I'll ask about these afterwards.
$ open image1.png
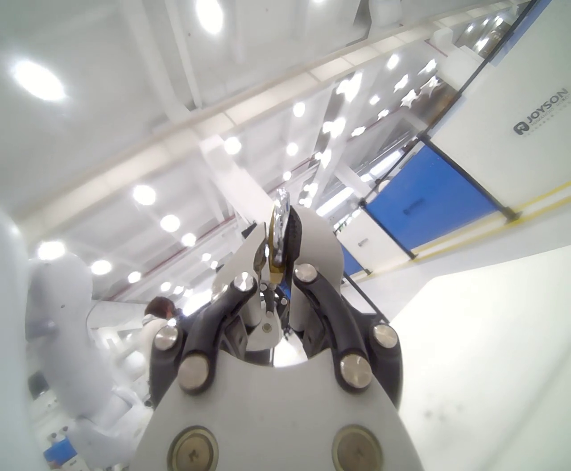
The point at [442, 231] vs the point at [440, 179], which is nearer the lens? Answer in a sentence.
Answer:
For the point at [442, 231] versus the point at [440, 179], closer to the camera is the point at [440, 179].
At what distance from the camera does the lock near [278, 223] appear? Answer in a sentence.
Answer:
The camera's distance to the lock near [278, 223] comes out to 0.4 feet.
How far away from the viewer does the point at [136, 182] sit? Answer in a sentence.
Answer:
From the lens, the point at [136, 182] is about 6.8 feet away.
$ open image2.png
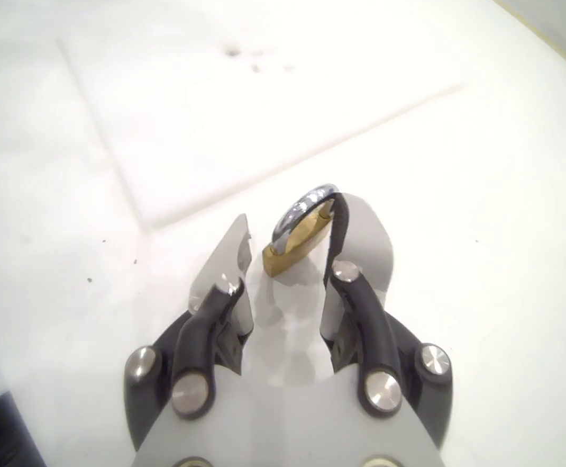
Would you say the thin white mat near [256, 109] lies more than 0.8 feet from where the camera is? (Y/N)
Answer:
N.
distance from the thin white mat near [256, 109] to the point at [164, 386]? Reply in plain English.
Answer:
Straight-line distance, the thin white mat near [256, 109] to the point at [164, 386]: 0.6 feet.
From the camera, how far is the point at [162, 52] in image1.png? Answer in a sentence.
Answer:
The distance between the lens and the point at [162, 52] in image1.png is 6.1 feet.
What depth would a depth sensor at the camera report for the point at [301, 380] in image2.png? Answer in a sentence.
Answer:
Seen from the camera, the point at [301, 380] in image2.png lies at a depth of 0.4 feet.
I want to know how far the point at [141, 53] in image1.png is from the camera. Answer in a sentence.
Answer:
Seen from the camera, the point at [141, 53] in image1.png lies at a depth of 5.7 feet.
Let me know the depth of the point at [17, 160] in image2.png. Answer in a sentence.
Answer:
From the lens, the point at [17, 160] in image2.png is about 0.5 feet away.
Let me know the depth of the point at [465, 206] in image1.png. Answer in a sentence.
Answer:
The range from the camera to the point at [465, 206] in image1.png is 7.1 feet.
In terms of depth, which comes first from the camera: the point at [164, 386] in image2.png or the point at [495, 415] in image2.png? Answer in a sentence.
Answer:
The point at [164, 386] in image2.png and the point at [495, 415] in image2.png differ in depth, and the closer of them is the point at [164, 386] in image2.png.
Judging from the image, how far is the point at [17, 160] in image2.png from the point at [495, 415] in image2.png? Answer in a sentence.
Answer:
Going straight from the point at [17, 160] in image2.png to the point at [495, 415] in image2.png covers 1.1 feet.
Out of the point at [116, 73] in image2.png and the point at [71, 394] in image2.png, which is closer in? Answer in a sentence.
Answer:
Looking at the point at [116, 73] in image2.png and the point at [71, 394] in image2.png, the camera sits closer to the point at [71, 394] in image2.png.
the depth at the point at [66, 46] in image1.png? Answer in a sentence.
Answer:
From the lens, the point at [66, 46] in image1.png is about 4.7 feet away.
